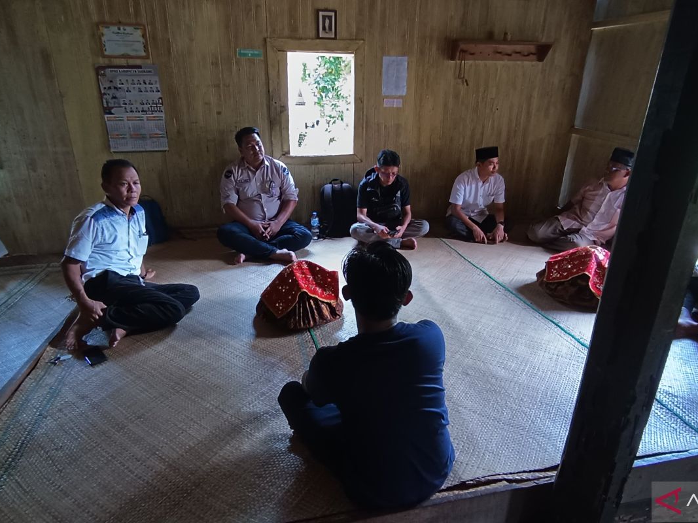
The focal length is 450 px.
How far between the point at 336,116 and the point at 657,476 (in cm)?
336

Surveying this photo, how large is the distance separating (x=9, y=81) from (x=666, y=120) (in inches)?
152

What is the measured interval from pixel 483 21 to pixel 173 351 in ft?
12.0

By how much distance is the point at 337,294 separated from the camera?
253cm

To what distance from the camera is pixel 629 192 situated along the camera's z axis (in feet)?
3.36

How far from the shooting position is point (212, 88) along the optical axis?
3597mm

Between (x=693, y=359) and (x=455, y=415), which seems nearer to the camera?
(x=455, y=415)

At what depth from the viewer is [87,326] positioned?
2.25 metres

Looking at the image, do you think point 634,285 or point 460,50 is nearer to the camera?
point 634,285

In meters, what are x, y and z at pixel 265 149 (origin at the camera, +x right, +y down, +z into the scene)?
(-0.72, -0.96, 3.86)

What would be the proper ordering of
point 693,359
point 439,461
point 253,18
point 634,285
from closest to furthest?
point 634,285, point 439,461, point 693,359, point 253,18

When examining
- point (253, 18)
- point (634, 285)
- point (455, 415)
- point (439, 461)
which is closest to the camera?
point (634, 285)

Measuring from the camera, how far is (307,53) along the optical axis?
12.2 feet

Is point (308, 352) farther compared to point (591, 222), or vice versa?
point (591, 222)

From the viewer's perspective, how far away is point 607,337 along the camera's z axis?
114cm

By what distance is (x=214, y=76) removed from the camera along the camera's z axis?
11.7 feet

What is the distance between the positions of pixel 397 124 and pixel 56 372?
3185mm

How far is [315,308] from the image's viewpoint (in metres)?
2.46

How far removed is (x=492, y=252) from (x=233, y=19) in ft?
8.90

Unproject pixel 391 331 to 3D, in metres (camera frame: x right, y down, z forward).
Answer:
(0.11, 0.19, 1.21)

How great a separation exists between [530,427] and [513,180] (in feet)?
10.7

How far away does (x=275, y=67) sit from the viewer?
11.9ft

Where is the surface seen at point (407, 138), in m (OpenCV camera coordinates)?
(0.54, -1.12, 4.12)
